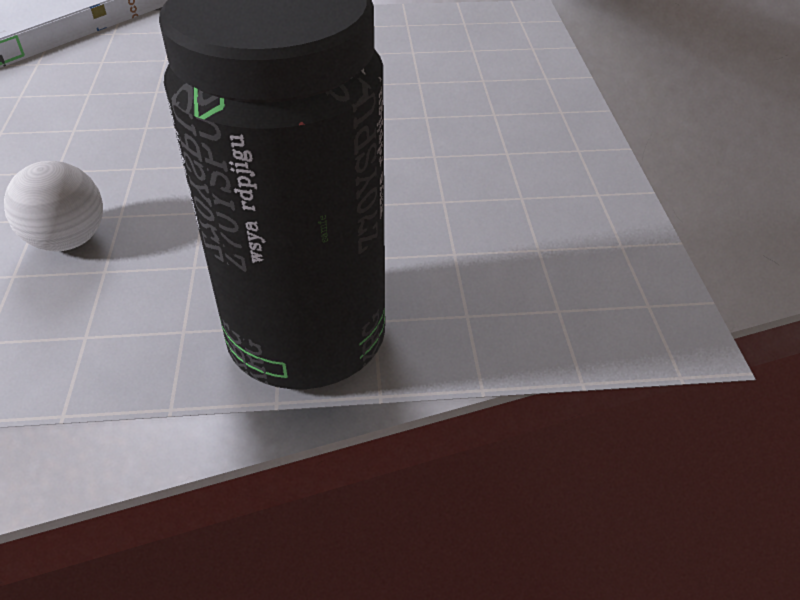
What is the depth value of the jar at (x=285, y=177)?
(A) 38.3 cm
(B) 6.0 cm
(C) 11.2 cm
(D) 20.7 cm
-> D
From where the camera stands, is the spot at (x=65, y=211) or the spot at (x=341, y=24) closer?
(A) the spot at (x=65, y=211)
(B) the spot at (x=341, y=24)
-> B
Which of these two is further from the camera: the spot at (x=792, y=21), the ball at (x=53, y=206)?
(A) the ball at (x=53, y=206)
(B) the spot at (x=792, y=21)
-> B
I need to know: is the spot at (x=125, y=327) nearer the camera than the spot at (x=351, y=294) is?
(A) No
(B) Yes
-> A
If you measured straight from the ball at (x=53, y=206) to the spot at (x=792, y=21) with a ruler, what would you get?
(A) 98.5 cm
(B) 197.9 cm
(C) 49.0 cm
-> C
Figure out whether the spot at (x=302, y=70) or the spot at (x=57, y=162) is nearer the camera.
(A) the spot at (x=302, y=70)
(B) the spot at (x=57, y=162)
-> A
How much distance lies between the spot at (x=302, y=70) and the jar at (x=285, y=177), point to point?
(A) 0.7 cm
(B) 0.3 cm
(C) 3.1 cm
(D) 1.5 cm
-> C
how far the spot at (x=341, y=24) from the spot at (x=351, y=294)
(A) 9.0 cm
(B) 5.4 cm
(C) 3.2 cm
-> A
